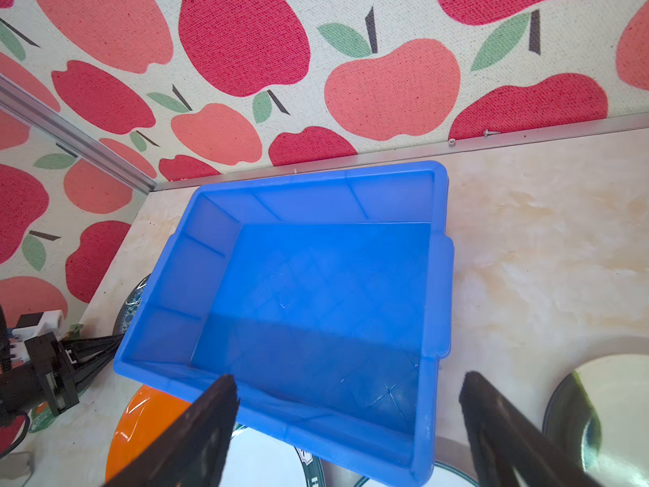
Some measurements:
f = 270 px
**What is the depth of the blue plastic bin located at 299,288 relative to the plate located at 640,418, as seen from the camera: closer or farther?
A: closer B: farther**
B

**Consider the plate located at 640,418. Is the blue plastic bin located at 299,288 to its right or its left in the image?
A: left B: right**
A

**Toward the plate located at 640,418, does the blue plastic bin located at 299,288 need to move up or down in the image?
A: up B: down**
B

